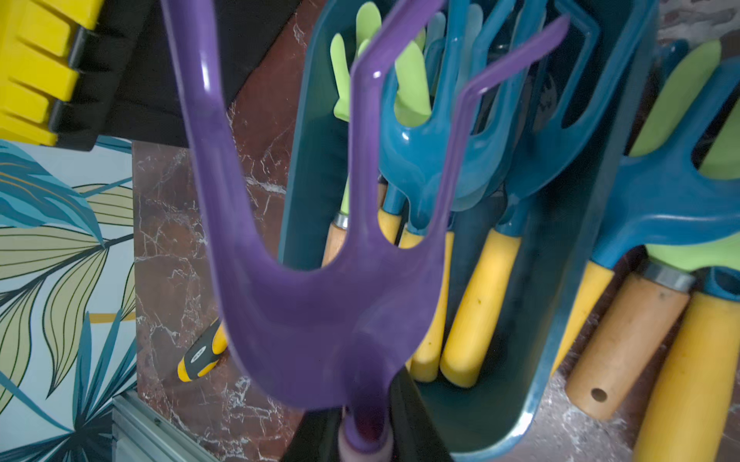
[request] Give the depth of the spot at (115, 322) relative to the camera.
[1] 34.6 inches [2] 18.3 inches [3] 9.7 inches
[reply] 2
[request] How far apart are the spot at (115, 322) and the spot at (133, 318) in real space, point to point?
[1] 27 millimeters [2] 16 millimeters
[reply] 1
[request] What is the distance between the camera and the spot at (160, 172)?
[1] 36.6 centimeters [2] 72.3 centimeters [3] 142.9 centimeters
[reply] 1
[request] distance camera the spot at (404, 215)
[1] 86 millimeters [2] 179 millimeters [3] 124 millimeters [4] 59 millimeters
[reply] 2
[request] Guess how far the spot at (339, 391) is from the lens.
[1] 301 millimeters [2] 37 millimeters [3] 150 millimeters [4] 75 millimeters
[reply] 4
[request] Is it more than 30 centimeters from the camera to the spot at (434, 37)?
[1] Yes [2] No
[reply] 2
